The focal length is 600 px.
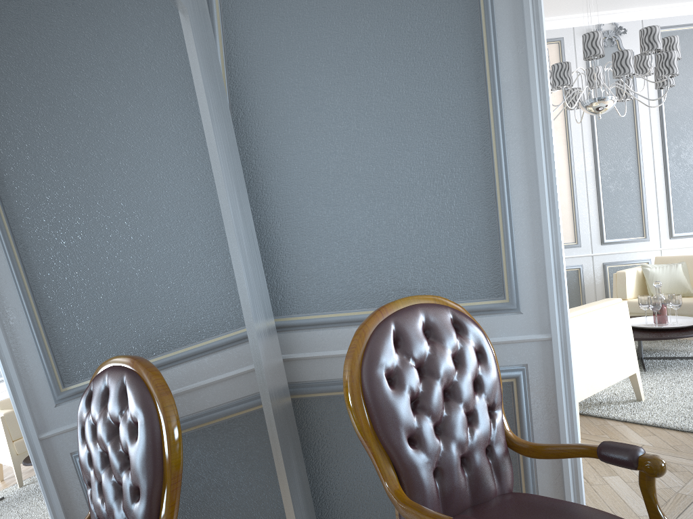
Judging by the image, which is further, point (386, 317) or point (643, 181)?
point (643, 181)

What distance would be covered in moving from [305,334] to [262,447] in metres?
0.47

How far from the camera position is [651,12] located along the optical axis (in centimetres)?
519

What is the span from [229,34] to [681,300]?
342 cm

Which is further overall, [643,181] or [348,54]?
[643,181]

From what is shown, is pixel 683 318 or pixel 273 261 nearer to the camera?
pixel 273 261

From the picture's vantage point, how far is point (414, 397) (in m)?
1.40

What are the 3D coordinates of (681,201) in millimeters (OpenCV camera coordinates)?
(2920, -419, 5225)

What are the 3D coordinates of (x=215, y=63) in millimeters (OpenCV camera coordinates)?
(-348, -493, 1596)

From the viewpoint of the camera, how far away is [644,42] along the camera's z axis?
348 cm

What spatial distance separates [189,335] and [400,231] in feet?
2.81

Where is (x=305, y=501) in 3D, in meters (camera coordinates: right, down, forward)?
(-0.11, 0.67, 1.58)

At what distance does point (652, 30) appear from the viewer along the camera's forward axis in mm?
3452

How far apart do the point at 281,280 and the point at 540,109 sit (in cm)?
89

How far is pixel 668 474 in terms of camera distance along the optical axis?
2.26 metres

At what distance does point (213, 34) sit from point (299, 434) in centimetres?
116

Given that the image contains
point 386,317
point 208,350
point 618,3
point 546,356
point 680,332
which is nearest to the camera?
point 208,350

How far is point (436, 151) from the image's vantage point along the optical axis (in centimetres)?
172

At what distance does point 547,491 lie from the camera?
5.65 feet

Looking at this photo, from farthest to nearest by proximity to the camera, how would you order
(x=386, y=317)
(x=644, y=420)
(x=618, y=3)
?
1. (x=618, y=3)
2. (x=644, y=420)
3. (x=386, y=317)

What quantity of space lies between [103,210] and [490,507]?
112 cm

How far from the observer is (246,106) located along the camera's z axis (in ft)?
5.73

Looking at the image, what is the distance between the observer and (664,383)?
3415mm
